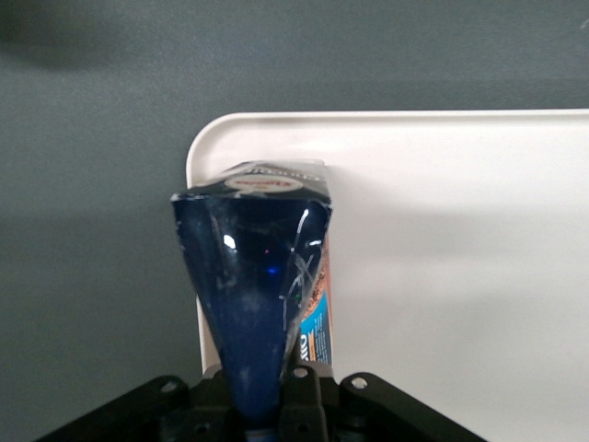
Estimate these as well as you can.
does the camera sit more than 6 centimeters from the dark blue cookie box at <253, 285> yep
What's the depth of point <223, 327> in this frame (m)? 0.09 meters
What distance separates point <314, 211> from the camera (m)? 0.09 meters
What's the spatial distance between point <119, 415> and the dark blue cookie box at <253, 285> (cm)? 5 centimeters
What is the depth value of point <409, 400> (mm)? 100 millimeters
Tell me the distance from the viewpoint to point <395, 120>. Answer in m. 0.21 meters
